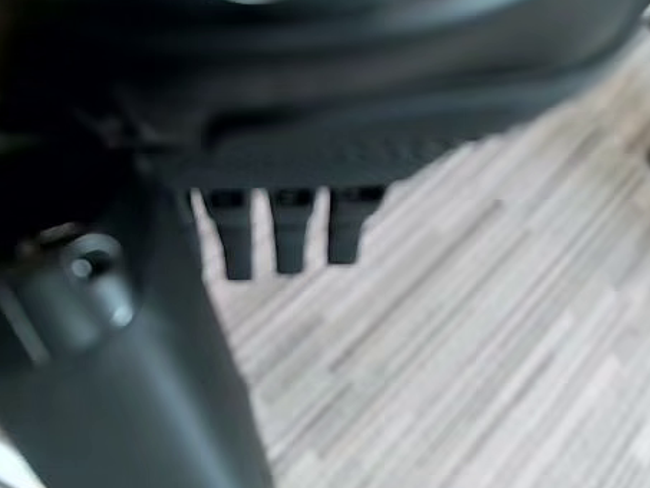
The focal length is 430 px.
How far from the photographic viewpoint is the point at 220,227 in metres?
0.124

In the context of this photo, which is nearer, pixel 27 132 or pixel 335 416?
pixel 27 132

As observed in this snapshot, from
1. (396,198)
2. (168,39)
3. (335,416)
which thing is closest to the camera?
(168,39)

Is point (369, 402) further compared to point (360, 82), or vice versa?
point (369, 402)

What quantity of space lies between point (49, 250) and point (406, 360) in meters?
0.596

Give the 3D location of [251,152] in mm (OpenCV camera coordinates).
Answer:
(-10, -13, 62)

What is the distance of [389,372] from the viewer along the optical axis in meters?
0.590

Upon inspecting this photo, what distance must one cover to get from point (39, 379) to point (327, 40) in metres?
0.055

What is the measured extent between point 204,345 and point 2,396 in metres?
0.029

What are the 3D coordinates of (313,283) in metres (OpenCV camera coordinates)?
(-0.017, 0.057, 0.613)

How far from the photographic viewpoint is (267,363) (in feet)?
1.800

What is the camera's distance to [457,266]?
2.260 feet

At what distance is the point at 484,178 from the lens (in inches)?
29.92

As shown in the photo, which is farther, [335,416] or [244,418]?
[335,416]

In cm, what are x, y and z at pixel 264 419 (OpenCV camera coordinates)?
(-7.5, 21.9, 51.7)

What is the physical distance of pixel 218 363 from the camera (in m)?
0.073

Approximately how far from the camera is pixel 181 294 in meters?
0.067

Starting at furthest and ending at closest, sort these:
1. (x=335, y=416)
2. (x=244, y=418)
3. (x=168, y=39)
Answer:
(x=335, y=416) > (x=244, y=418) > (x=168, y=39)

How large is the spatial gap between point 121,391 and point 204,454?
20 mm

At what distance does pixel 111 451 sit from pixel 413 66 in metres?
0.067

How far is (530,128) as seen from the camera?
821mm

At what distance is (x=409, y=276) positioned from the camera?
66.1 cm
